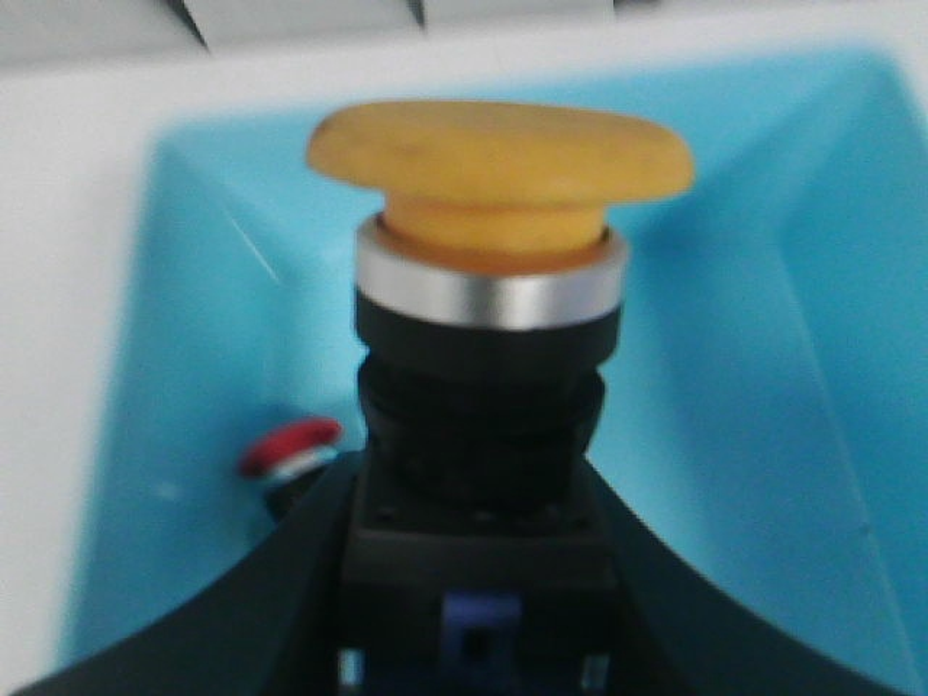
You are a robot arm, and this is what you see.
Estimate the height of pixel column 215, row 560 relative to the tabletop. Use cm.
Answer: About 4.9 cm
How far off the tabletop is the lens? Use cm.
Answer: About 28.3 cm
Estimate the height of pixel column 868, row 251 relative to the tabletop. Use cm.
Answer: About 6.1 cm
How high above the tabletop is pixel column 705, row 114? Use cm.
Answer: About 8.5 cm
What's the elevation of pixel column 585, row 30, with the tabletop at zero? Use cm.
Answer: About 0.0 cm
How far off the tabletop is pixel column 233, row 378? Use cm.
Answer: About 4.9 cm
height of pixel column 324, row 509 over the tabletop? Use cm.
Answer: About 19.0 cm
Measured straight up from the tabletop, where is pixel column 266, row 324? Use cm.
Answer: About 3.1 cm
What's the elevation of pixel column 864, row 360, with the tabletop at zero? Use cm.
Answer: About 3.9 cm
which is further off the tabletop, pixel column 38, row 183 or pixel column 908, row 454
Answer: Pixel column 908, row 454
